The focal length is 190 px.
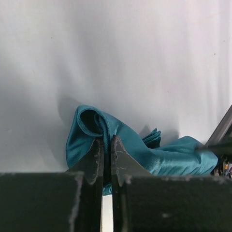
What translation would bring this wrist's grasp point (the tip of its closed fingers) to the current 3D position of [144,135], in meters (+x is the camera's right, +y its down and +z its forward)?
(0.041, 0.004, 0.079)

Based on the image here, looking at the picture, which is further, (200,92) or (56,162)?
(200,92)

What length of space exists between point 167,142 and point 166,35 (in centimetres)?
14.4

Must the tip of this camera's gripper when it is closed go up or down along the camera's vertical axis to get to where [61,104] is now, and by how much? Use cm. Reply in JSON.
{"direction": "up", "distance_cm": 2.8}

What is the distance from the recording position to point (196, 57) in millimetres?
313

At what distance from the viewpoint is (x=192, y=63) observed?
302 mm

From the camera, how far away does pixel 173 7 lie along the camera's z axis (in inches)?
9.61

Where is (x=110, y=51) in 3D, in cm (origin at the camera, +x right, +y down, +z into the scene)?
(-0.5, -5.9, 17.3)

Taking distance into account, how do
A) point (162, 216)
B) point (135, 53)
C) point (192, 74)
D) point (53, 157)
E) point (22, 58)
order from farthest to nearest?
1. point (192, 74)
2. point (135, 53)
3. point (53, 157)
4. point (22, 58)
5. point (162, 216)

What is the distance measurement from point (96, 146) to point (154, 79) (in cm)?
14.2

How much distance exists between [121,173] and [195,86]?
0.940 feet

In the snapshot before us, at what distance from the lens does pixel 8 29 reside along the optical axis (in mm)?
110

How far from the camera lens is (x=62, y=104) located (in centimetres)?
14.3

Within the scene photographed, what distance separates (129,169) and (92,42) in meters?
0.115

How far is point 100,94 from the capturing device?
170mm

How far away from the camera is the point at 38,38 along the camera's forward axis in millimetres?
124

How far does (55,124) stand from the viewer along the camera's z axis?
5.53 inches

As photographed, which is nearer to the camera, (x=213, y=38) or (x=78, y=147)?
(x=78, y=147)

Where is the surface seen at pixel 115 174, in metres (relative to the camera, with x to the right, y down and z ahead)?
(0.000, 0.024, 0.076)

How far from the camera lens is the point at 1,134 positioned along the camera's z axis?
0.114 meters

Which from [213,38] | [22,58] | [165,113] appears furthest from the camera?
[213,38]

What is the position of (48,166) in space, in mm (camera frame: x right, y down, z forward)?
(-51, 38, 139)

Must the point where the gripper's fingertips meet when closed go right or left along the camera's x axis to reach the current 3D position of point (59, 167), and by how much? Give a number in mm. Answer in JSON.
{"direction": "left", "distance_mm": 38}

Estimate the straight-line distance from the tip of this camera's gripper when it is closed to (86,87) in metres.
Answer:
0.047

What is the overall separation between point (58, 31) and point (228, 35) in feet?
1.397

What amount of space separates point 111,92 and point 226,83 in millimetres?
386

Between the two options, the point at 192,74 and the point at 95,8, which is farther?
the point at 192,74
